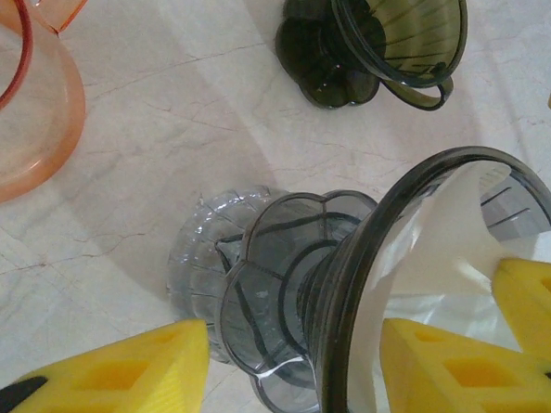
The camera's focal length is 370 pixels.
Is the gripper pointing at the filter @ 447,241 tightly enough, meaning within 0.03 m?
No

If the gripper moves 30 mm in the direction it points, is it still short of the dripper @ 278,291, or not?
Yes

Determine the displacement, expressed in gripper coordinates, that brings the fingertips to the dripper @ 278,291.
Left 0.006 m / down 0.022 m / forward 0.043 m

